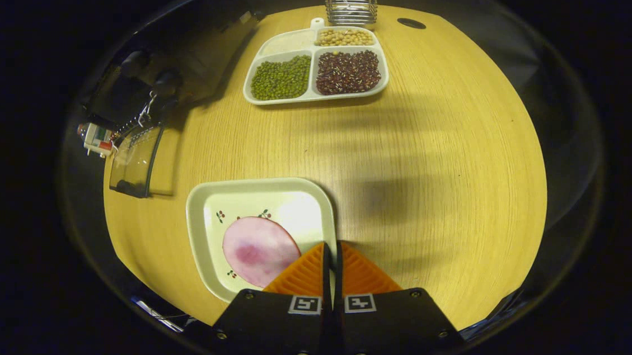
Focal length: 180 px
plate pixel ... <266, 204>
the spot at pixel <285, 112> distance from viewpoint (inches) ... 7.6
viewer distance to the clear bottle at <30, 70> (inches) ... not in view
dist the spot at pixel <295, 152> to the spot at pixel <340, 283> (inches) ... 5.6
